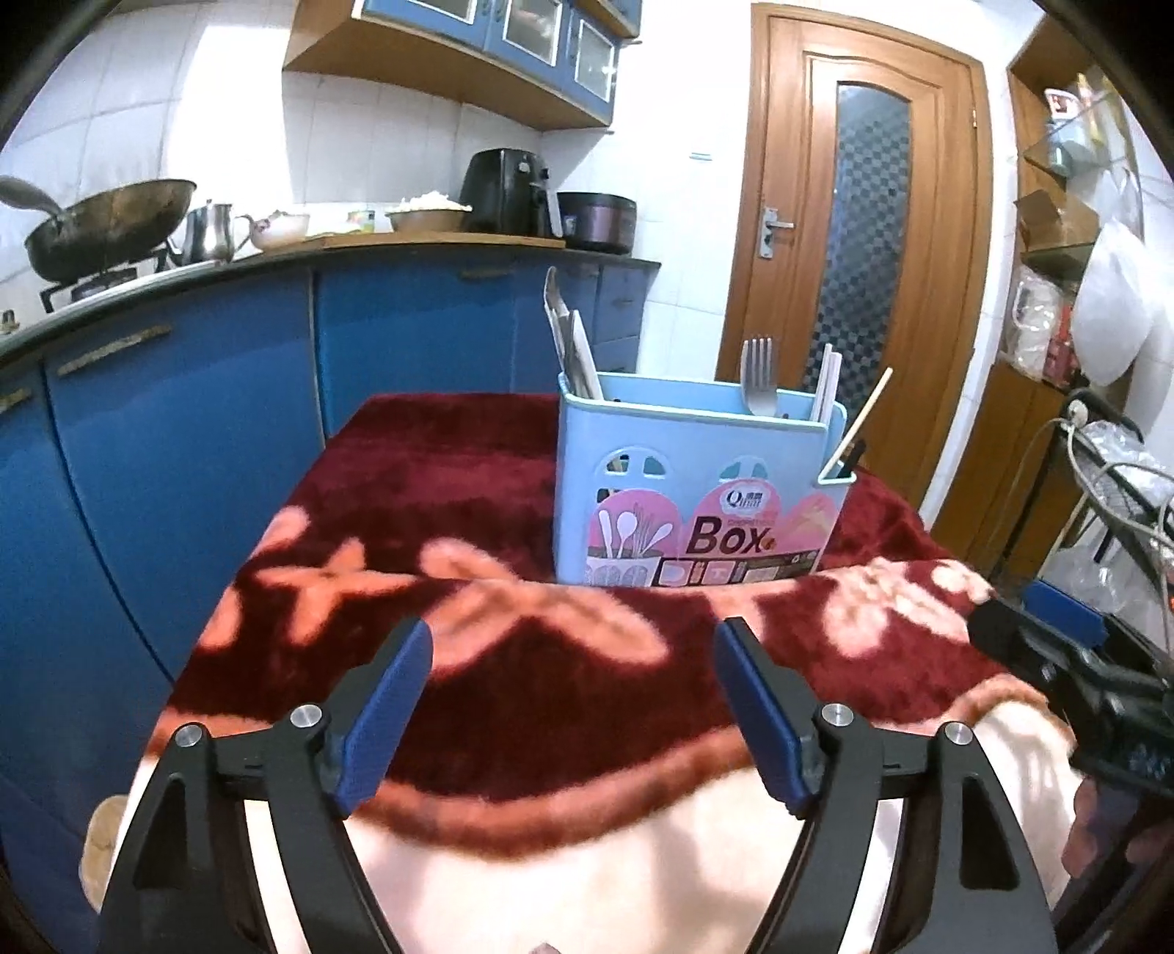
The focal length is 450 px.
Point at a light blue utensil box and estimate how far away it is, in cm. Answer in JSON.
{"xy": [698, 485], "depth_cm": 23.0}
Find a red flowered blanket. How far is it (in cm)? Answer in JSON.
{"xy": [478, 514], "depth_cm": 31.2}
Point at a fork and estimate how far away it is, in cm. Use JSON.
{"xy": [758, 375], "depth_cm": 26.3}
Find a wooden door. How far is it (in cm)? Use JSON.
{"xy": [859, 243], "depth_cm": 105.2}
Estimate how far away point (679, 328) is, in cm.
147.5
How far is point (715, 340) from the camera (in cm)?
143.6
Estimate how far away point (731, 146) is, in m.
1.084
